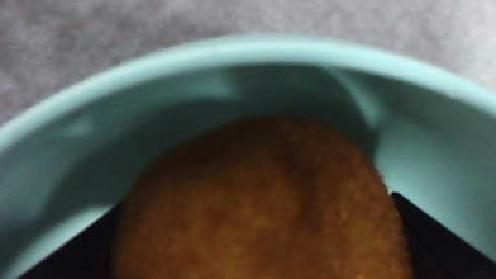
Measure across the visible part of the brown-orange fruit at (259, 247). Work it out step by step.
Real span ≈ 4.9 cm
Edges: (115, 247), (406, 247)
Span in pixels = 406 - 115 = 291 px
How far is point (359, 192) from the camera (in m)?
0.093
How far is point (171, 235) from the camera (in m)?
0.088
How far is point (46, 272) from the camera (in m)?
0.090
